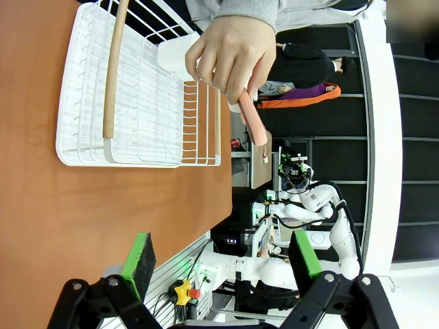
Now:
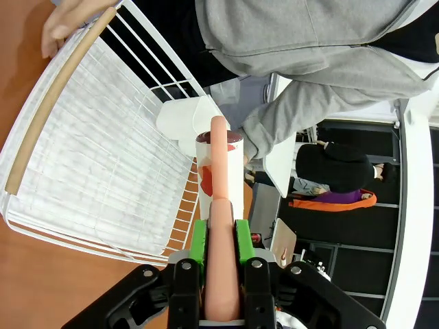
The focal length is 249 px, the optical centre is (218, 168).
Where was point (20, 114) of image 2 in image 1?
[63, 85]
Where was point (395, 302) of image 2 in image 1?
[377, 188]
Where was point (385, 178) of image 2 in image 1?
[346, 71]
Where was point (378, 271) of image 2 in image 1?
[355, 158]
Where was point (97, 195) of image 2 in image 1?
[128, 130]
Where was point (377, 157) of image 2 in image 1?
[335, 51]
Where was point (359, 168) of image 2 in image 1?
[319, 63]
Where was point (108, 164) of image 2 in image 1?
[129, 104]
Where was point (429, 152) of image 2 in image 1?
[386, 44]
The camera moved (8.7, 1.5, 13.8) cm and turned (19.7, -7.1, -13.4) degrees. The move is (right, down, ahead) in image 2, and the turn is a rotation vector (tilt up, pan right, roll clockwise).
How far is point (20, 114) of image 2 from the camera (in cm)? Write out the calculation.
Same point in image 1: (63, 85)
Lens distortion: too large to triangulate
Depth by eye ≈ 25.8 cm
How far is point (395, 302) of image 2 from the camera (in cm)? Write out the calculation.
Same point in image 1: (377, 188)
Lens distortion: too large to triangulate
Depth by eye ≈ 304.0 cm
